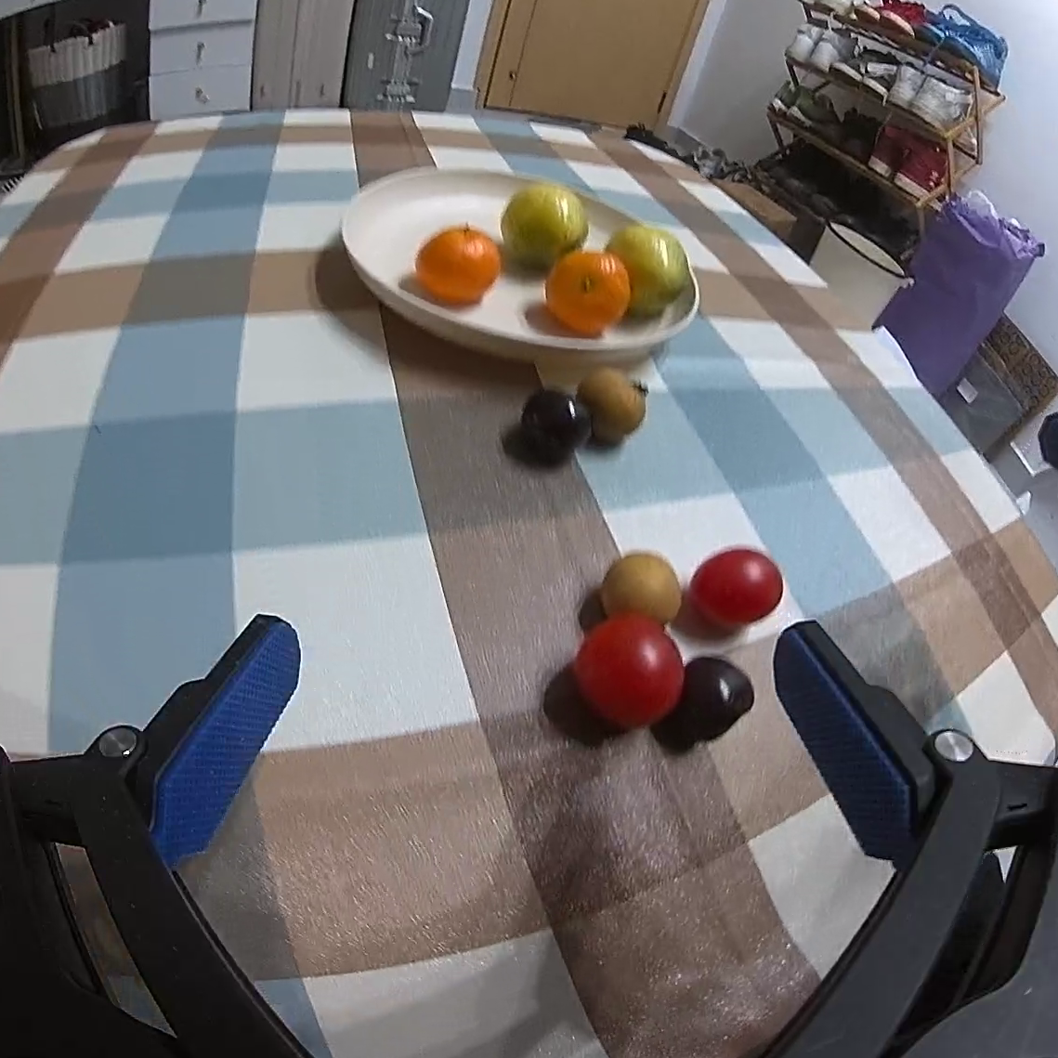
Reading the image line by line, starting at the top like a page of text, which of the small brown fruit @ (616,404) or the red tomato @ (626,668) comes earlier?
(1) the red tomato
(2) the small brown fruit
(2) the small brown fruit
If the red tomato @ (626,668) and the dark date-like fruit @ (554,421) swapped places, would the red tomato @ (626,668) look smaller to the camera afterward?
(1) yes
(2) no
(1) yes
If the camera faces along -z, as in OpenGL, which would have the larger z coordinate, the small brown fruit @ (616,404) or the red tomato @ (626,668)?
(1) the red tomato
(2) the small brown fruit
(1) the red tomato
